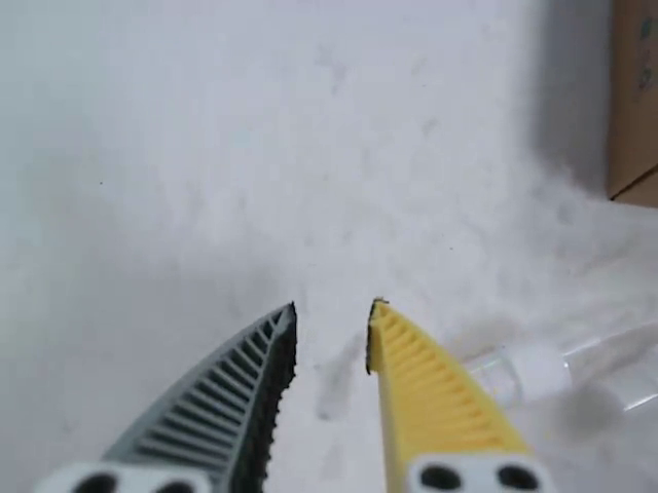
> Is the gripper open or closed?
The gripper is partly open, with a gap between its fingertips.
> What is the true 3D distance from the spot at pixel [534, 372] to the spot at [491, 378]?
about 1.5 centimeters
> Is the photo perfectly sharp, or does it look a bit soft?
The photo looks a bit soft and blurry.
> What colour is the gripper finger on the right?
Yellow
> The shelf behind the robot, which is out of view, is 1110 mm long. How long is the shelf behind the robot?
1110 mm
